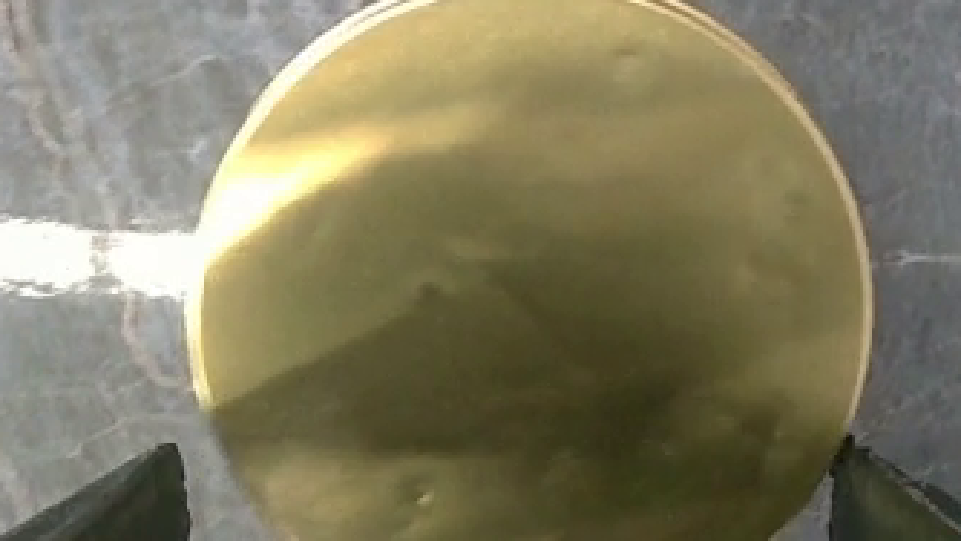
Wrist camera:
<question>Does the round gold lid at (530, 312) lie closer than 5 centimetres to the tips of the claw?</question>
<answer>Yes</answer>
